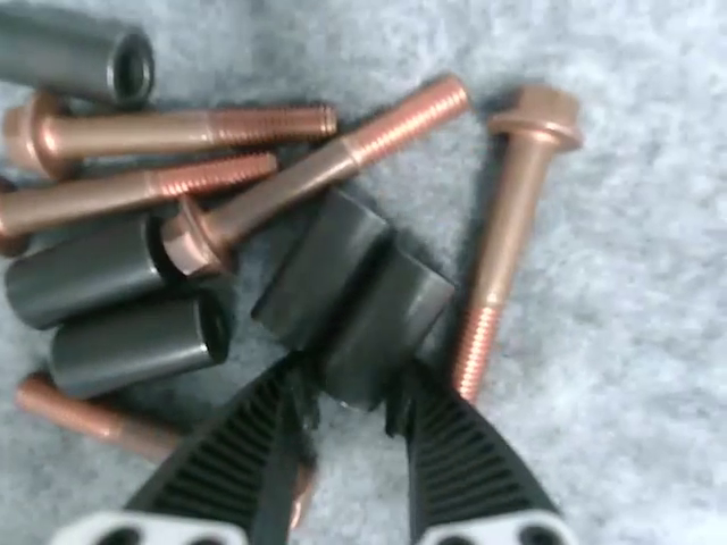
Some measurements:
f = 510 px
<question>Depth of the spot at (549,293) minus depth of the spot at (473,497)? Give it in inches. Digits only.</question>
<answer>2</answer>
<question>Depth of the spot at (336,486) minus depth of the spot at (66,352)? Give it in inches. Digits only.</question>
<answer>1</answer>
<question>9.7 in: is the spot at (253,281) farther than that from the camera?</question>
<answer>No.</answer>
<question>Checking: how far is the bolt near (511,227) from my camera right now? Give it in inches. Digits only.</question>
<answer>5</answer>
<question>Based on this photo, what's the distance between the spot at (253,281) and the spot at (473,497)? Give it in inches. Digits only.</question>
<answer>3</answer>
